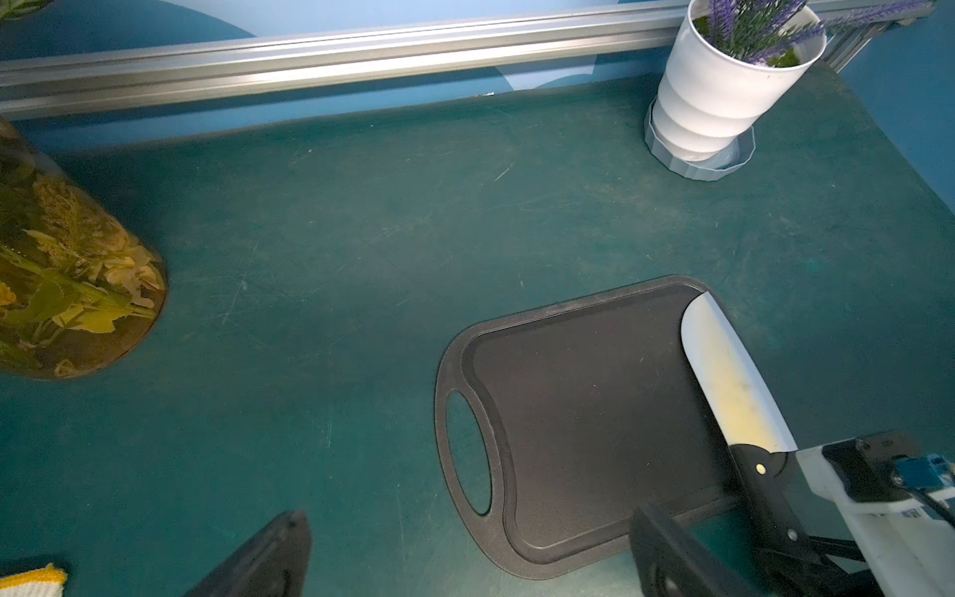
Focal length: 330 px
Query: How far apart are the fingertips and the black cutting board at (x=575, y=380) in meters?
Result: around 0.231 m
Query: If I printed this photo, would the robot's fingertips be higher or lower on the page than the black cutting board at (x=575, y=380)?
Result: lower
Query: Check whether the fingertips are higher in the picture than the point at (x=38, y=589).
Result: yes
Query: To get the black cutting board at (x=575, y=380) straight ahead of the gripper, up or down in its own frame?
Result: down
